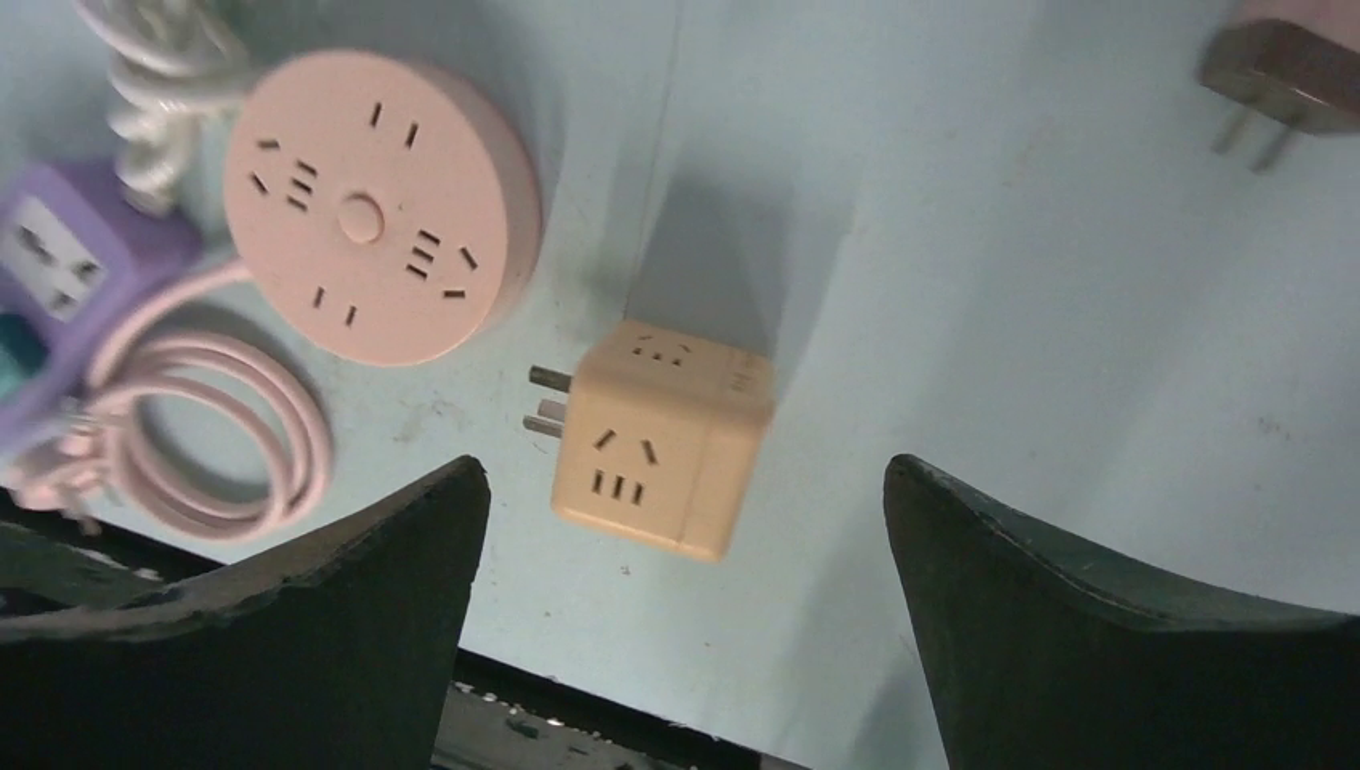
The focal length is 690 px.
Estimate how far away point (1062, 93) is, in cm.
20.3
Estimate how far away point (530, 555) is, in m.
0.292
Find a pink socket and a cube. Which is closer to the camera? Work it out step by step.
Pink socket: pixel (380, 226), depth ≈ 22.1 cm
Cube: pixel (659, 438), depth ≈ 19.9 cm
Comparison: 19.9 < 22.1
Answer: cube
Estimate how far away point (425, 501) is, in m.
0.117
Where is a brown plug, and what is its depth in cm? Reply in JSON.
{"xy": [1283, 72], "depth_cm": 17.1}
